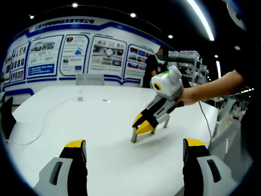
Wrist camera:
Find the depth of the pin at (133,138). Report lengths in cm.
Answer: 24.3 cm
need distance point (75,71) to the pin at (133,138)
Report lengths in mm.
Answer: 2167 mm
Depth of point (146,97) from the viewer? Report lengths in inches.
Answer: 33.7 in
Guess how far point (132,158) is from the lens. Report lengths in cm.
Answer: 18.8 cm
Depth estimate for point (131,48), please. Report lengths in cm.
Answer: 219.4 cm
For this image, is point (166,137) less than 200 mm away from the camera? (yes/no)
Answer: no
